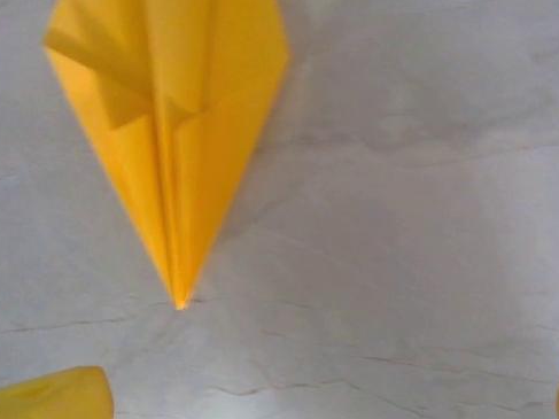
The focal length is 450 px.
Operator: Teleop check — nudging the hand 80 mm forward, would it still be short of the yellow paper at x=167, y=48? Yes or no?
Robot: yes
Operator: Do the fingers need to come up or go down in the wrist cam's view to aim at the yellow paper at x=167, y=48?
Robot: up
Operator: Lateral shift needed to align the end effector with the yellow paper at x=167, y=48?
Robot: left 77 mm
